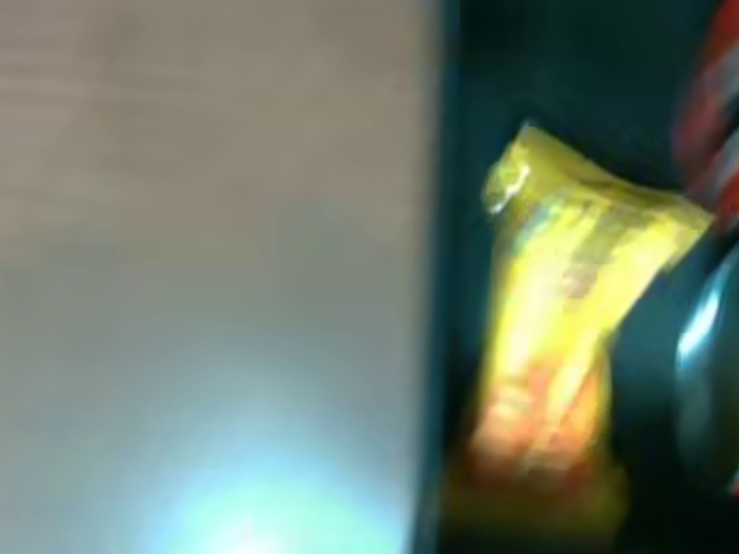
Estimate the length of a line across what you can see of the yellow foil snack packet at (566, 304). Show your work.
Real span ~ 12.7 cm
Opposite edges: (502, 526), (606, 172)
Apparent span = sqrt((606 - 502)**2 + (526 - 172)**2) = 369 px
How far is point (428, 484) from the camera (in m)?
0.256
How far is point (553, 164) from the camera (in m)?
0.227
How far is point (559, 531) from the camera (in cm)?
25.0
